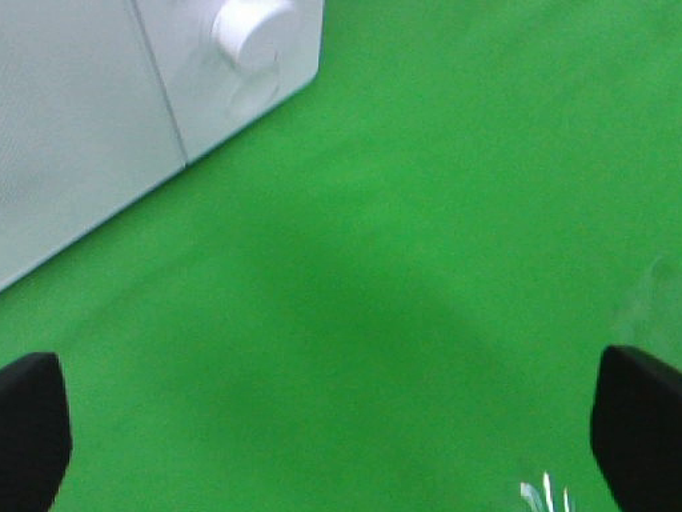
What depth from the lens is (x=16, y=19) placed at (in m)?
0.22

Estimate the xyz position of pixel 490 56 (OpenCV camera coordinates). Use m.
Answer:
(0.091, -0.121, 0.398)

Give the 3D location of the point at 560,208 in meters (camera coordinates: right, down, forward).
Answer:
(0.123, -0.027, 0.372)

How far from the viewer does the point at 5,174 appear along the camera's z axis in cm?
26.1

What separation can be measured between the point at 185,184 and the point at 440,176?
0.14m

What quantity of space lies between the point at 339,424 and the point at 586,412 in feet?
0.41

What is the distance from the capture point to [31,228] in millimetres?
301

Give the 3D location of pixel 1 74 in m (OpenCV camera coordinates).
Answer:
(-0.119, -0.064, 0.228)

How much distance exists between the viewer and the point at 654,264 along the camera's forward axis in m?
0.37

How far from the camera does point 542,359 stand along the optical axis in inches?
13.68

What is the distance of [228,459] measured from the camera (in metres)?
0.32

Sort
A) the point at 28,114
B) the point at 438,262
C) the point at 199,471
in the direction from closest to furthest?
1. the point at 28,114
2. the point at 199,471
3. the point at 438,262

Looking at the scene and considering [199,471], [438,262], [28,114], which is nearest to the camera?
[28,114]

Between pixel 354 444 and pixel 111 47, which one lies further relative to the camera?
pixel 354 444

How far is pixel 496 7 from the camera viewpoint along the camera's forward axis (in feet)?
1.34

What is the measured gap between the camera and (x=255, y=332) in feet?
1.12

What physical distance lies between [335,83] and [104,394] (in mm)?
213

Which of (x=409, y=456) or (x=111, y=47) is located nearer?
(x=111, y=47)

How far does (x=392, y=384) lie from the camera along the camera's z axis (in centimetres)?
33.9

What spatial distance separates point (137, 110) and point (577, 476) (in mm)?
272

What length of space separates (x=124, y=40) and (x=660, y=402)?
0.758 feet

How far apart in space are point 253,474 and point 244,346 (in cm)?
6.1

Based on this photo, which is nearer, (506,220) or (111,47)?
(111,47)
